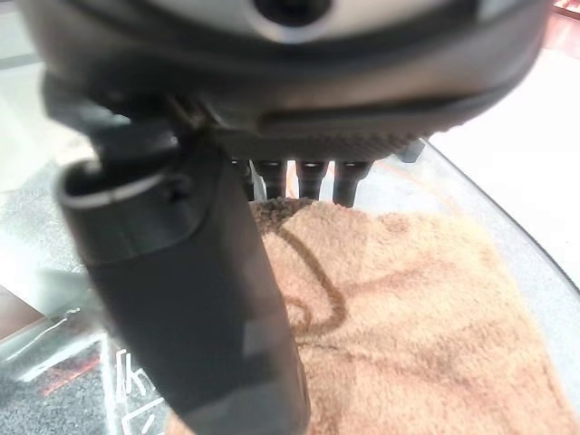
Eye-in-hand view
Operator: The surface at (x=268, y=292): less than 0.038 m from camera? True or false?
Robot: false
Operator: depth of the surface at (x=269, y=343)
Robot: around 0.069 m
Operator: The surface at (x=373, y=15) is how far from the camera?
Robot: around 0.040 m
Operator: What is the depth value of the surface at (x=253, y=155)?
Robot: around 0.077 m
